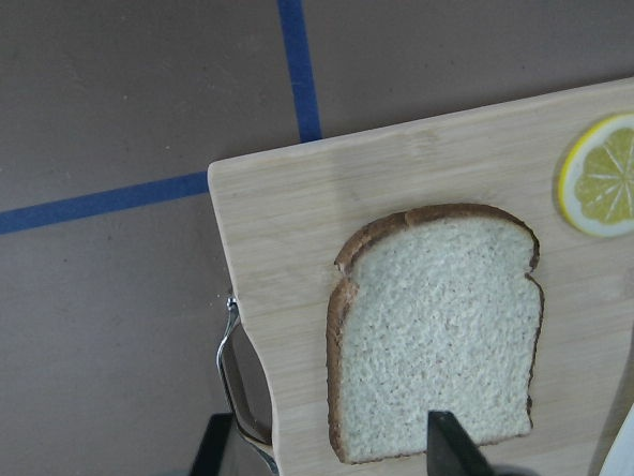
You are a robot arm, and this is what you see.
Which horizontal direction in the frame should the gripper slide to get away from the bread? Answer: left
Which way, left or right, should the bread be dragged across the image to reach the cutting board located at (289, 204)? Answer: left
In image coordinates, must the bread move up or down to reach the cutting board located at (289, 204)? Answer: up
